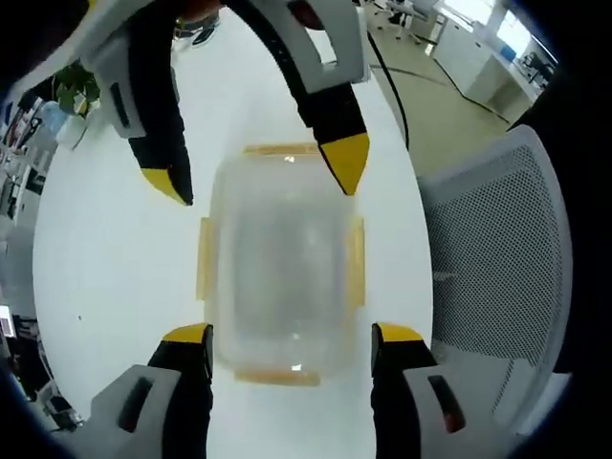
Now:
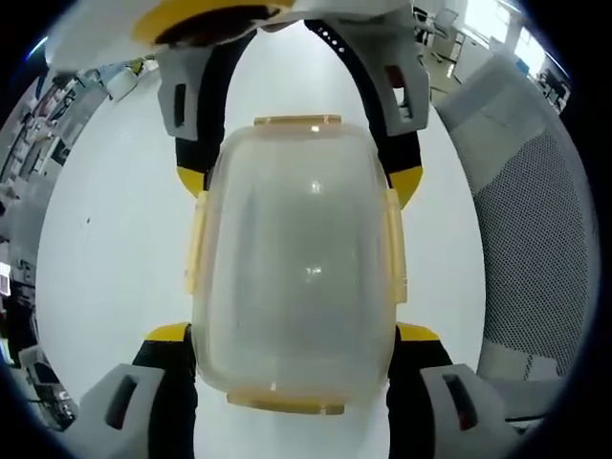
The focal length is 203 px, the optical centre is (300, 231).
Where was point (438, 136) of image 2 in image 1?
[412, 239]
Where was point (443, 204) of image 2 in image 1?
hidden
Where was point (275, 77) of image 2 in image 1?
[213, 156]
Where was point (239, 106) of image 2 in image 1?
[177, 216]
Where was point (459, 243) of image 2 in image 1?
hidden
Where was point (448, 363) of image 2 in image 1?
on the gripper
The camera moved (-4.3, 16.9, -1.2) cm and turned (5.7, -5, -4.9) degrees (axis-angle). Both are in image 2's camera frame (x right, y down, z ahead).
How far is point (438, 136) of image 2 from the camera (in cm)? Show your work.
Match in image 1: (412, 239)
Lens distortion: too large to triangulate
Estimated depth ≈ 20.5 cm
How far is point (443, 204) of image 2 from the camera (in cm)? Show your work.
Match in image 1: hidden, so can't triangulate
Estimated depth ≈ 17.6 cm
